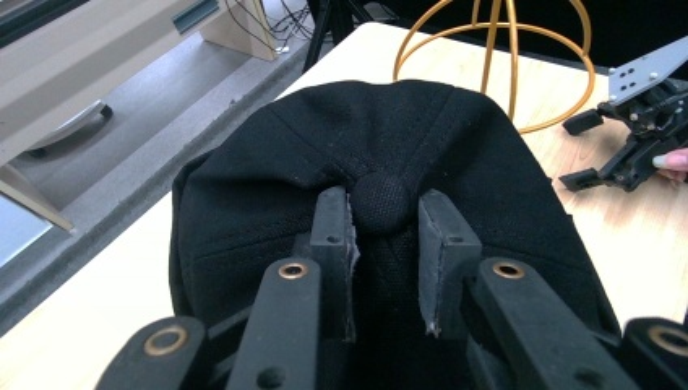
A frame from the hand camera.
**What depth does the camera see the cap seen at (268,187) at (centimeters)? Roughly is fine.**
13 centimeters

**What depth does the camera see the spot at pixel (437,176) at (centimeters)? Roughly is fine.**
12 centimeters

**What depth does the camera see the spot at pixel (680,199) at (centimeters)? Roughly is fine.**
39 centimeters

